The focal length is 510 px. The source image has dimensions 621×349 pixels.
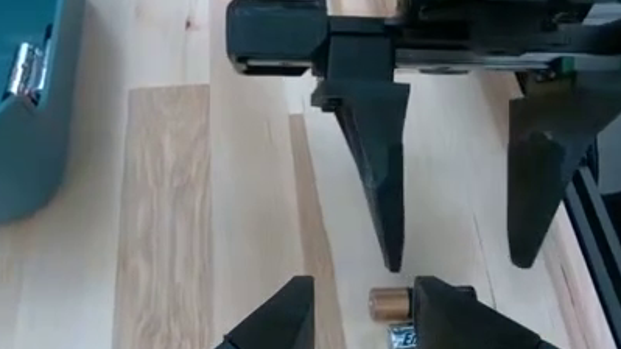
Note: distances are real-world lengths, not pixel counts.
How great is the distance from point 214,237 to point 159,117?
82 mm

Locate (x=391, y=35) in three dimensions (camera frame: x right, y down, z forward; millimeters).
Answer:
(28, -49, 182)

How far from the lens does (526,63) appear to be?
0.194 m

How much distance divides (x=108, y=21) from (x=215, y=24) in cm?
6.7

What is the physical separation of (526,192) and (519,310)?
6.9 cm

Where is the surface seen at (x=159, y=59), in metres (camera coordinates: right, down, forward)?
(-0.091, -0.068, 0.310)

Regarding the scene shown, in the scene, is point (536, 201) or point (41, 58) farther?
point (41, 58)

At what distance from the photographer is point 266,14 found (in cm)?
16.8

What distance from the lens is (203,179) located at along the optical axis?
26.9cm

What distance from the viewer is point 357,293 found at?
240mm

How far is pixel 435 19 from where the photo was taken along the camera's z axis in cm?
18.2

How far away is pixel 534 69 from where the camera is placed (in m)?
0.201

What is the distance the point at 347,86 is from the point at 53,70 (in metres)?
0.147

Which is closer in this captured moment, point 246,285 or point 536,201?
point 536,201

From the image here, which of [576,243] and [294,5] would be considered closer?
[294,5]

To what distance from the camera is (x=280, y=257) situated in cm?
24.8

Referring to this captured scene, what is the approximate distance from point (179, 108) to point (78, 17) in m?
0.079

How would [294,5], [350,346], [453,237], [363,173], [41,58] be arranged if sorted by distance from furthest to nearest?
1. [41,58]
2. [453,237]
3. [350,346]
4. [363,173]
5. [294,5]

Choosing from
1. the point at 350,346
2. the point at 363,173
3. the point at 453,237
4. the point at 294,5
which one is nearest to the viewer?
the point at 294,5

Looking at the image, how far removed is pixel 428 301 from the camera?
9.1 centimetres

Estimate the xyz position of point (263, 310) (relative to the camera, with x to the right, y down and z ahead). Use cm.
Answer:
(-0.8, 2.3, 8.5)

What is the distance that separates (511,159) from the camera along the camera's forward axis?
22.4 cm

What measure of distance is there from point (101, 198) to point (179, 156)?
4.6 centimetres
